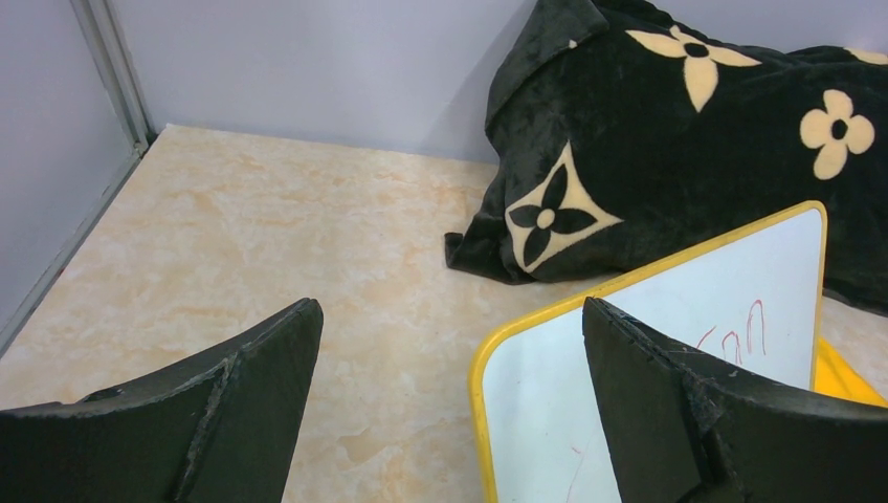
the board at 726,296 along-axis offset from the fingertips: 94 millimeters
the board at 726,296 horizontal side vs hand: Right
